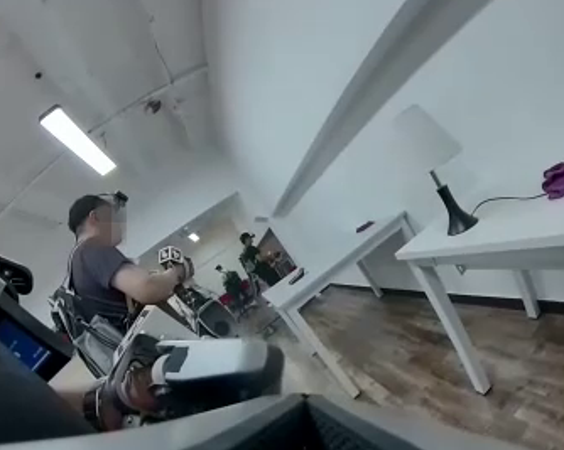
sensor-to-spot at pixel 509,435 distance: 48.1 cm
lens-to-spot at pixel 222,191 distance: 392.6 cm
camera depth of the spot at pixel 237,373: 12.2 cm
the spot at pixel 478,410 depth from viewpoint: 66.1 cm
